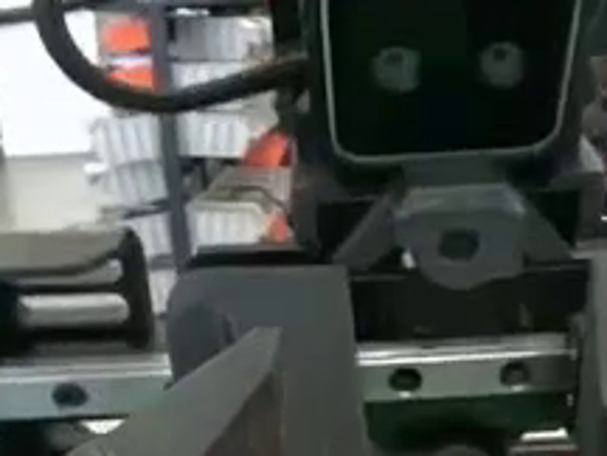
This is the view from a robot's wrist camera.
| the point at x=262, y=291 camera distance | 6.1 in |
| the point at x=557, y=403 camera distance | 6.9 in |
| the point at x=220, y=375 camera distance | 3.5 in |
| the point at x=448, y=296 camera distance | 7.0 in |
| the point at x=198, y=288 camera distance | 6.3 in |
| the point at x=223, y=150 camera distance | 96.8 in |
